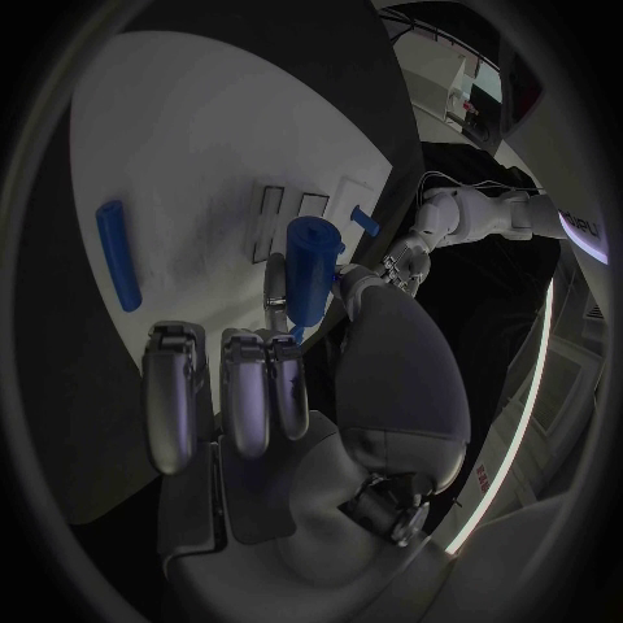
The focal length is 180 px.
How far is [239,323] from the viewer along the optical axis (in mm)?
189

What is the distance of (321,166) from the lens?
14.8 centimetres

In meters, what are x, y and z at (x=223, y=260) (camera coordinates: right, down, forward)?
(-0.068, -0.033, 0.130)

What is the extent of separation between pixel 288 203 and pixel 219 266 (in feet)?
0.230

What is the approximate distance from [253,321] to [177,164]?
0.160 meters

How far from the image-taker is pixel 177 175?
69mm

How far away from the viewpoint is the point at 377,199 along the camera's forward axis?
0.295 m

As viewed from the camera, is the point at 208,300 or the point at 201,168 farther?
the point at 208,300

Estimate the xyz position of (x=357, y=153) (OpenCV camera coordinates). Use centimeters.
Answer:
(6.1, -15.4, 17.6)

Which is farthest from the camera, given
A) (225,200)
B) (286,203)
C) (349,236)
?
(349,236)

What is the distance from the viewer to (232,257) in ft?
0.449

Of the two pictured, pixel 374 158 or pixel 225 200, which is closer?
pixel 225 200

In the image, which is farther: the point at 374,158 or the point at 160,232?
the point at 374,158

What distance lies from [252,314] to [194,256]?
0.102 meters

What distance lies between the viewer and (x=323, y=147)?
0.136 meters

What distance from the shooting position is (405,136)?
0.235 metres

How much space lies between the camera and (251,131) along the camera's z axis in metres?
0.085

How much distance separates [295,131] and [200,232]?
0.304 feet

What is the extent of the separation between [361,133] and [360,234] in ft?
0.586

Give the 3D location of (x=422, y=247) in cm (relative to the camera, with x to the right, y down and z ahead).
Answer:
(25.9, -11.6, 33.4)

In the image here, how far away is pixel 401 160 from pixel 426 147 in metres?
1.264

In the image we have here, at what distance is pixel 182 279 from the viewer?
0.109 m

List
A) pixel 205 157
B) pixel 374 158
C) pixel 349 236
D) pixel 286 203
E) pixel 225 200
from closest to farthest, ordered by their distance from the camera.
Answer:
pixel 205 157
pixel 225 200
pixel 286 203
pixel 374 158
pixel 349 236
